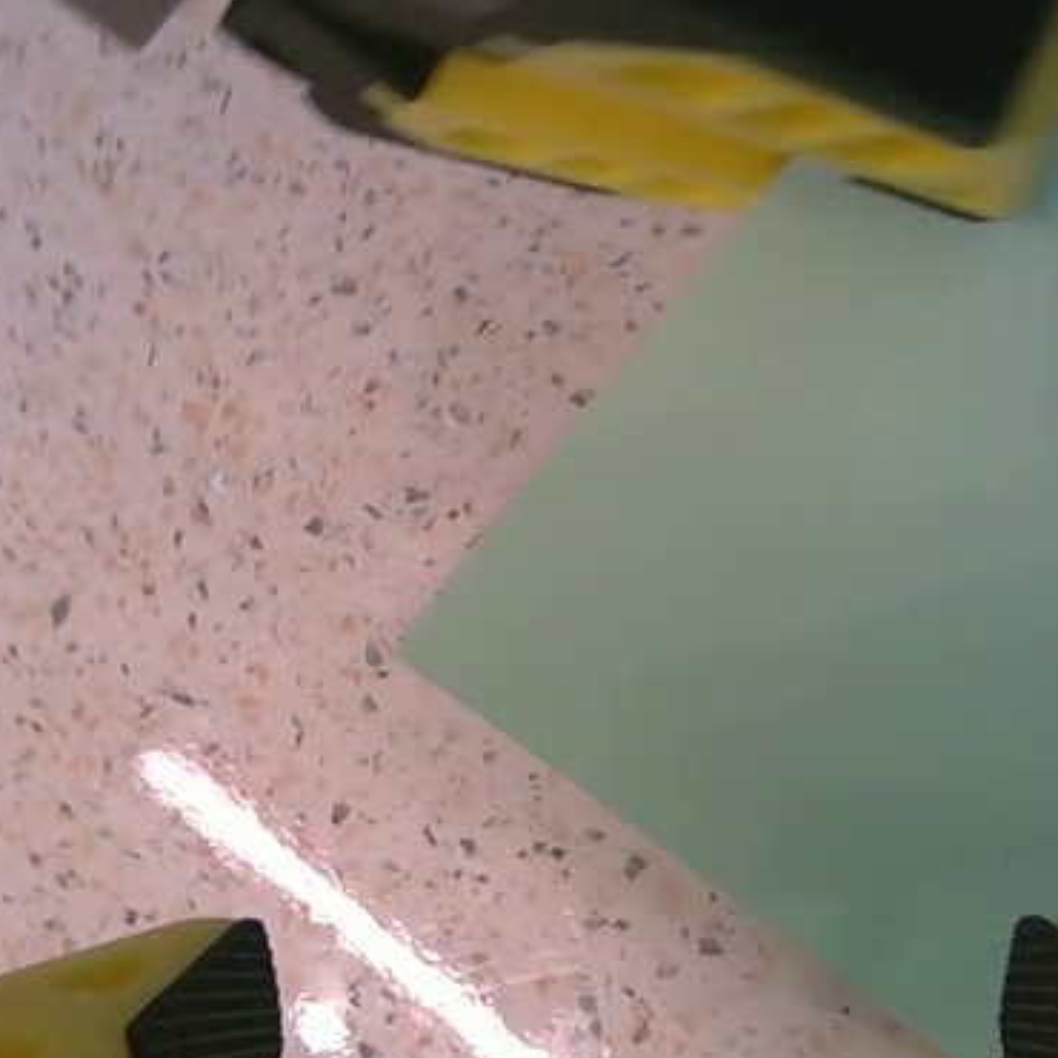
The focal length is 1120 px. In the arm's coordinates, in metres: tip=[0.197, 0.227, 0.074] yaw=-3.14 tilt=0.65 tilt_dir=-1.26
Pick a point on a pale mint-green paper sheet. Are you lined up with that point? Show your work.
Pale mint-green paper sheet: pixel (947, 547)
Going straight down, the gripper lands at: (747, 878)
Error right in the picture ≈ 0.028 m
Error up in the picture ≈ 0.042 m
Picture right, in the arm's axes = (cos(yaw), sin(yaw)) = (cos(-3.14), sin(-3.14)) = (-1.000, -0.002)
Picture up, in the arm's axes = (-sin(yaw), cos(yaw)) = (0.002, -1.000)
Move = error right · picture right + error up · picture up = 0.028 · (-1.000, -0.002) + 0.042 · (0.002, -1.000) = (-0.028, -0.042) m
Target = tip + move = (0.197, 0.227) + (-0.028, -0.042) = (0.169, 0.185) m
Length of the move = √((-0.028)² + (-0.042)²) = 0.050 m
Lined up (within 0.02 m)? 0.050 ≥ 0.02, so no
